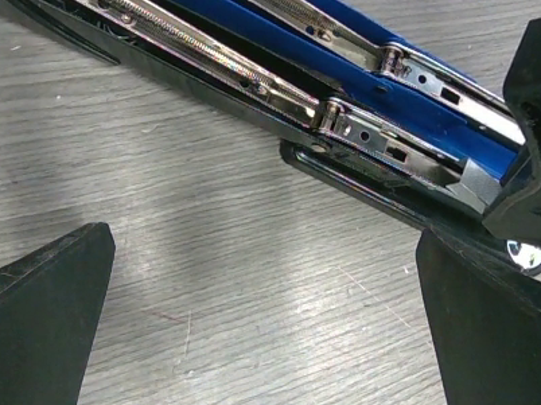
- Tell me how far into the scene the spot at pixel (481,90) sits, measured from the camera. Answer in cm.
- ~22.7 centimeters.
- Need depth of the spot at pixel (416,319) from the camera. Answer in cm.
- ~24.3 centimeters.
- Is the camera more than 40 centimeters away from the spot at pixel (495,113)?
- No.
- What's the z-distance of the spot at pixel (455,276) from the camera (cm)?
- ~12.1 centimeters.
